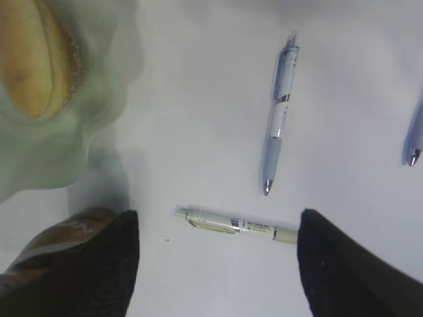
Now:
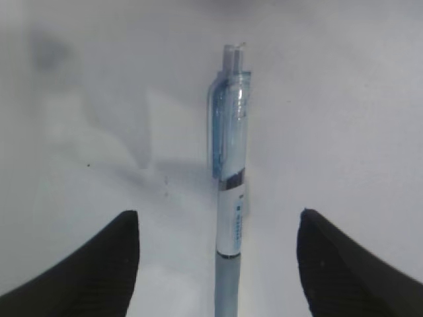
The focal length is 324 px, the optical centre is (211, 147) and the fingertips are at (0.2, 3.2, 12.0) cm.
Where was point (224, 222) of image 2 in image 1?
[276, 119]
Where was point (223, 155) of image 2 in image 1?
[280, 85]
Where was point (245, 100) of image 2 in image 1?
[295, 59]
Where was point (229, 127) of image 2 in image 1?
[286, 70]
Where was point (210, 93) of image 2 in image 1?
[278, 56]
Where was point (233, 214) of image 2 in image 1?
[281, 115]
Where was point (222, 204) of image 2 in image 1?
[276, 110]
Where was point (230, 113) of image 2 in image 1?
[287, 63]
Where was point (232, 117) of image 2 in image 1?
[288, 65]
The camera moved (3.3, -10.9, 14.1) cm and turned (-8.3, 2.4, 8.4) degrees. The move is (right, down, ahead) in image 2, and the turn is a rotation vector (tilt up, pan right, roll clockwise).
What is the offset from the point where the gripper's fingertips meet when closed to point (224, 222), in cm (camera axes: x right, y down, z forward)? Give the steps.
Same point in image 1: (276, 119)
Lens distortion: small
Corrected for the turn = (276, 119) rotated by (8.3, -2.4, -8.4) degrees = (255, 63)
Disparity in y = 63 - 222 = -159 px
Pixels from centre = 63 - 147 = -84 px
Depth = (focal length × move down - pixels from centre × move ahead) / disparity = (324 × (-10.9) - (-84) × 14.1) / (-159) = (-3531.6 - (-1184.4)) / (-159) = -2347.2 / (-159) = 14.8 cm
Right of the camera = (x - centre x) × depth / focal length = (224 - 211) × 14.8 / 324 = 0.6 cm
Down from the camera = (y - centre y) × depth / focal length = (222 - 147) × 14.8 / 324 = 3.4 cm
Offset = (right, down, depth) - fingertips = (0.6, 3.4, 14.8) - (0.2, 3.2, 12.0) = (0.4, 0.2, 2.8) cm
Between the fingers? no
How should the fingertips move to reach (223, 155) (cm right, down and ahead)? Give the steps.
Same point in image 1: (280, 85)
Lens distortion: small
Corrected for the turn = (280, 85) rotated by (8.3, -2.4, -8.4) degrees = (255, 27)
Disparity in y = 27 - 155 = -128 px
Pixels from centre = 27 - 147 = -120 px
Depth = (focal length × move down - pixels from centre × move ahead) / disparity = (324 × (-10.9) - (-120) × 14.1) / (-128) = (-3531.6 - (-1692)) / (-128) = -1839.6 / (-128) = 14.4 cm
Right of the camera = (x - centre x) × depth / focal length = (223 - 211) × 14.4 / 324 = 0.5 cm
Down from the camera = (y - centre y) × depth / focal length = (155 - 147) × 14.4 / 324 = 0.4 cm
Offset = (right, down, depth) - fingertips = (0.5, 0.4, 14.4) - (0.2, 3.2, 12.0) = (0.3, -2.8, 2.4) cm
Between the fingers? no
